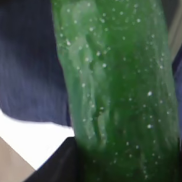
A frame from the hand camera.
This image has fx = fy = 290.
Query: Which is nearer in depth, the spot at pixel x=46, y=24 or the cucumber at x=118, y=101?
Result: the cucumber at x=118, y=101
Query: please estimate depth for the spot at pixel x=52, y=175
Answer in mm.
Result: 89mm
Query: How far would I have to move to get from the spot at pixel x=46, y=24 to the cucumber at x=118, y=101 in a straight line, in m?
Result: 0.104m
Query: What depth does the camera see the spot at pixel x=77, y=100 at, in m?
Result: 0.104m
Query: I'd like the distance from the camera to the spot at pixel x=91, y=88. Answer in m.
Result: 0.100m
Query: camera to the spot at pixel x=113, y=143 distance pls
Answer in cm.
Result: 9.7cm
